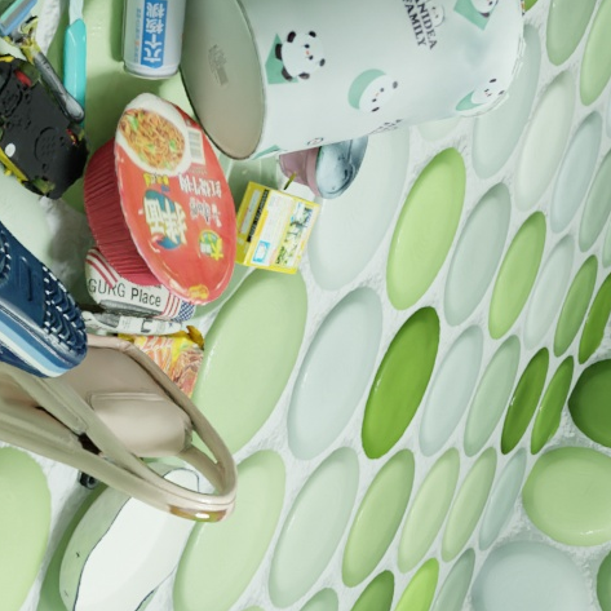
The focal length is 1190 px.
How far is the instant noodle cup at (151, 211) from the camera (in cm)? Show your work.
Edge pixels: (160, 98), (160, 287)
Real size ≈ 17.0 cm
Size in pixels = 287 - 98 = 189 px
Distance from the camera = focal length × real size / size in pixels = 1190 × 17.0 / 189 = 107.0 cm
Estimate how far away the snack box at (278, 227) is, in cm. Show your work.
Edge pixels: (285, 190), (257, 269)
Real size ≈ 9.2 cm
Size in pixels = √((285 - 257)² + (269 - 190)²) = 84 px
Distance from the camera = focal length × real size / size in pixels = 1190 × 9.2 / 84 = 130.3 cm
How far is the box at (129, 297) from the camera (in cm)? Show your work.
Edge pixels: (83, 270), (187, 329)
Real size ≈ 11.2 cm
Size in pixels = √((187 - 83)² + (329 - 270)²) = 120 px
Distance from the camera = focal length × real size / size in pixels = 1190 × 11.2 / 120 = 111.1 cm
